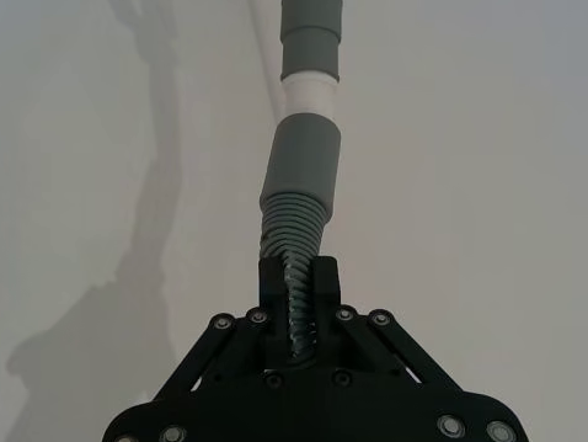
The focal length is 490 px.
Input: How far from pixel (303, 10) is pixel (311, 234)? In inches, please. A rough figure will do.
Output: 4
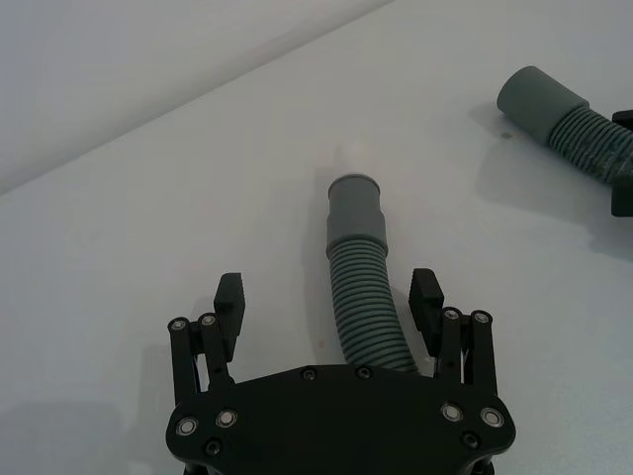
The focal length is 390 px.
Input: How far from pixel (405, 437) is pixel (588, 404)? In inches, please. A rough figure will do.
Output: 4
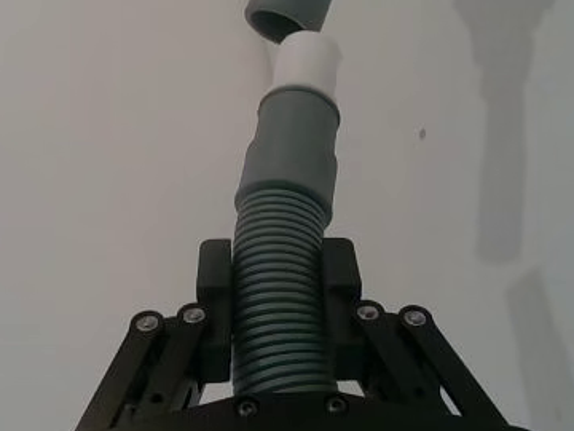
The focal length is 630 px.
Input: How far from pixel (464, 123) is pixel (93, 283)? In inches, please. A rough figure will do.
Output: 11
